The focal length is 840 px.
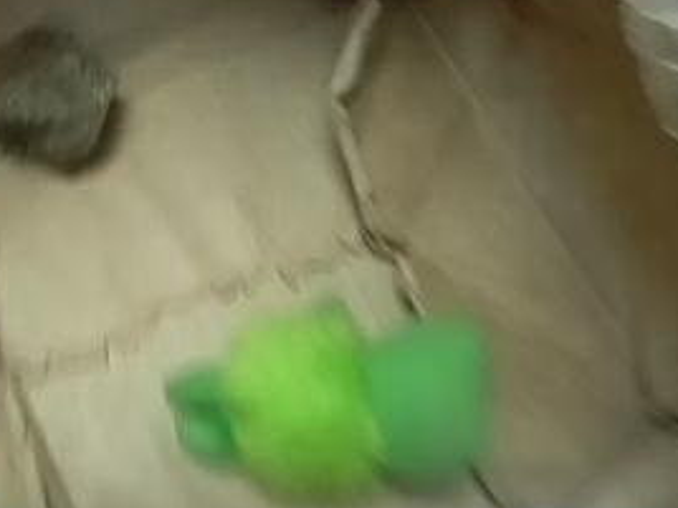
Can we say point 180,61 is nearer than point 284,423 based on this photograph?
No

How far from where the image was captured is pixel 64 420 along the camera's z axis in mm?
207

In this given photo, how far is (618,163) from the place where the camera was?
0.250m

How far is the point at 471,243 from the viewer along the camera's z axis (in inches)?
9.71

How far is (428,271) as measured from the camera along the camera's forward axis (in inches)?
9.39

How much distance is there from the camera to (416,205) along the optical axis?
0.242 metres

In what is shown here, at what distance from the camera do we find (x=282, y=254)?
0.764 feet

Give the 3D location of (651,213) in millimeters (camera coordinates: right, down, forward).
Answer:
(82, -11, 244)

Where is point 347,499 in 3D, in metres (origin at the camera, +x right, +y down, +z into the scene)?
(0.003, 0.063, 0.216)

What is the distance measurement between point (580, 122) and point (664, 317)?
0.189 ft

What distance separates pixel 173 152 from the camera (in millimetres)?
236

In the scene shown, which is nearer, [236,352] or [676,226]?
[236,352]

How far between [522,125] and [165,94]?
102 millimetres

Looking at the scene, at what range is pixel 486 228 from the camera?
0.249 m

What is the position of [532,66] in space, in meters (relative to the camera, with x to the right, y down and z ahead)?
(0.054, -0.052, 0.252)

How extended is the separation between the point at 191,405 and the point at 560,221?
0.118 metres

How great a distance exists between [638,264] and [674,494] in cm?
6.2

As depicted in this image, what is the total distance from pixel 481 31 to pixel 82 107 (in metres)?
0.116

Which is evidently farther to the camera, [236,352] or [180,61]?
[180,61]

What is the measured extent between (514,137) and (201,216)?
0.304 ft

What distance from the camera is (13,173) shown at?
0.737 ft
